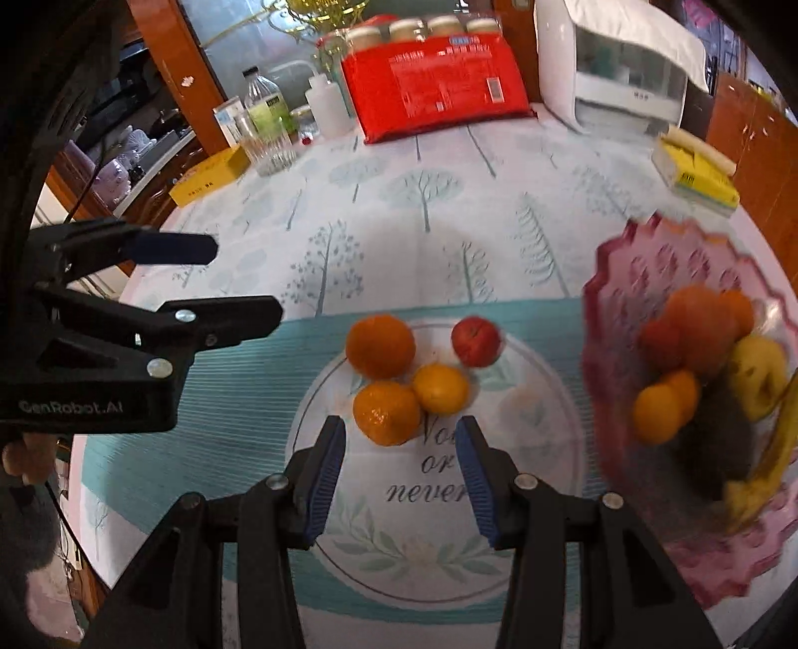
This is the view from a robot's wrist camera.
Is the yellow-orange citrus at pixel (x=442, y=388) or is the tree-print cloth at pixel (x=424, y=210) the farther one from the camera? tree-print cloth
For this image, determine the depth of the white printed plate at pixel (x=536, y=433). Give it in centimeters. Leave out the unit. 17.8
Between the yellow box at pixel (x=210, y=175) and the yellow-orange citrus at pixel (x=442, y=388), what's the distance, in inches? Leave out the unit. 23.7
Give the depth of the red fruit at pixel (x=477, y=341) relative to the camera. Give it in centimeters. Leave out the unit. 18.8
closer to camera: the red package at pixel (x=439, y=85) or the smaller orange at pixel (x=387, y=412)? smaller orange
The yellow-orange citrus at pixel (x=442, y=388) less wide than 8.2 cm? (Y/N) Y
